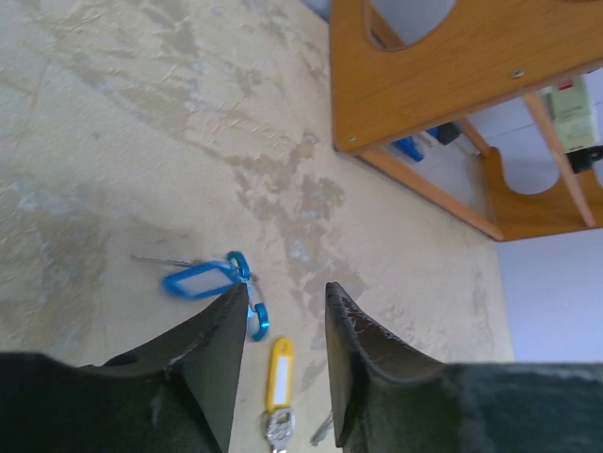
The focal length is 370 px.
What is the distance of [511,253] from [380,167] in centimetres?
49.5

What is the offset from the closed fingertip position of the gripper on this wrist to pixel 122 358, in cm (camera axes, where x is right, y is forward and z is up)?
(-2.9, -7.4, -0.1)

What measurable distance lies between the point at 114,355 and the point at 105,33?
0.545 ft

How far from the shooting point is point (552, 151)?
0.326m

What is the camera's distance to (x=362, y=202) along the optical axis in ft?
1.187

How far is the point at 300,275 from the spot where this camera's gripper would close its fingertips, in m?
0.128

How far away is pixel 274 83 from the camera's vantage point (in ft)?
0.962

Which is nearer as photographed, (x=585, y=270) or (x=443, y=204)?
(x=443, y=204)

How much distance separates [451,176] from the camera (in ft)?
1.894

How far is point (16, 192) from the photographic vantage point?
15.2cm

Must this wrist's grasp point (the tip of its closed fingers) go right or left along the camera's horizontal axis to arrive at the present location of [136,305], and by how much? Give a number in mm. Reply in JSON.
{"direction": "left", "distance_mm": 77}

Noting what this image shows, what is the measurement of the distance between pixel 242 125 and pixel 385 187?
19.9 centimetres

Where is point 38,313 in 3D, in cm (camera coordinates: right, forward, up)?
(-11.1, 15.1, -3.5)

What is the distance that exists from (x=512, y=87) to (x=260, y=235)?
0.642 feet

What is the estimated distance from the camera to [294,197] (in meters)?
0.287

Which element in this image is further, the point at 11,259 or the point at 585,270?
the point at 585,270

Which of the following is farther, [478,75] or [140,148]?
[478,75]

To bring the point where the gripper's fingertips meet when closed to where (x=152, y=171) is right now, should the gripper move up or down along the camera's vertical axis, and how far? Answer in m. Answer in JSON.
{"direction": "up", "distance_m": 0.057}

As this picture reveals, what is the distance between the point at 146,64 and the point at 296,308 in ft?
0.600

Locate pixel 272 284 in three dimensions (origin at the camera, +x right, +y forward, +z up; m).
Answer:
(-0.023, 0.253, -0.038)

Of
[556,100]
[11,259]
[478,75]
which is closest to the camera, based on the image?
[11,259]

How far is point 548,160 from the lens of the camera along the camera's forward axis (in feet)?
2.151

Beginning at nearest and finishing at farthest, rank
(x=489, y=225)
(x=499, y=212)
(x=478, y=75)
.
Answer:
1. (x=478, y=75)
2. (x=489, y=225)
3. (x=499, y=212)

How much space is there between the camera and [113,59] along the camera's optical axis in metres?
0.195

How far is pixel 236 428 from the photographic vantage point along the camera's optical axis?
21.1 centimetres

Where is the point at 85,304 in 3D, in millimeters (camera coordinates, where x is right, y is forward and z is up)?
(-100, 164, -34)

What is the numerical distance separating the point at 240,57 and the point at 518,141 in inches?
24.79
